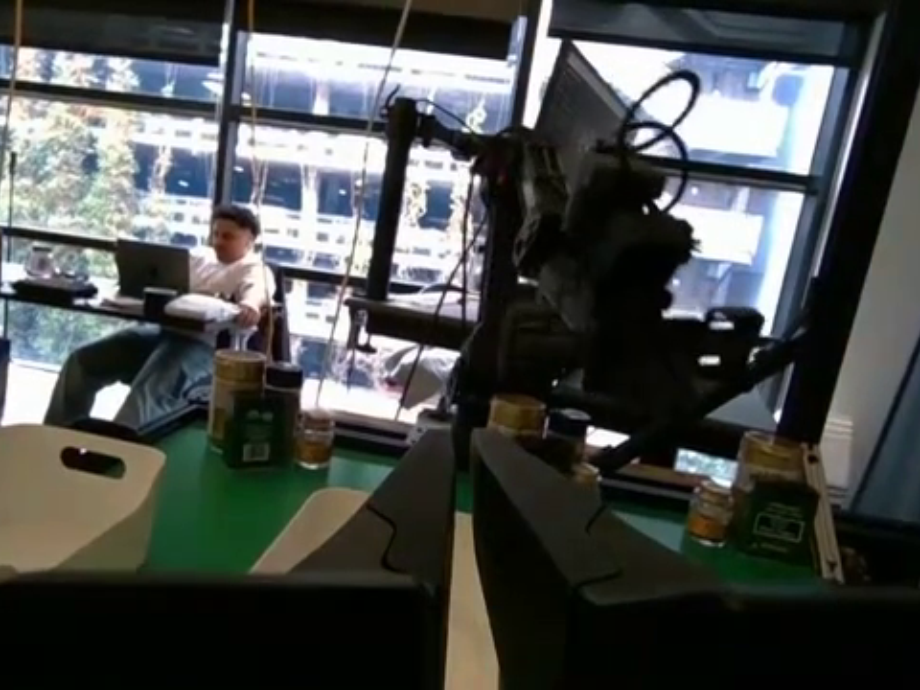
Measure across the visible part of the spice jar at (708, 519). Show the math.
True span ≈ 6.2 cm
Endpoints: (702, 541), (719, 484)
Span in pixels = √((719 - 702)² + (541 - 484)²) = 59 px
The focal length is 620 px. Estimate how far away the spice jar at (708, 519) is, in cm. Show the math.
Depth = focal length · true span / span in pixels = 620 · 6.2 / 59 = 65.2 cm
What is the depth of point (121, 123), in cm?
310.0
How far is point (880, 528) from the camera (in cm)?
71.7
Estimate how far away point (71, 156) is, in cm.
313.6
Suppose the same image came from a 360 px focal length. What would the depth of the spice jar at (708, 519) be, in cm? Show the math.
Depth = focal length · true span / span in pixels = 360 · 6.2 / 59 = 37.8 cm
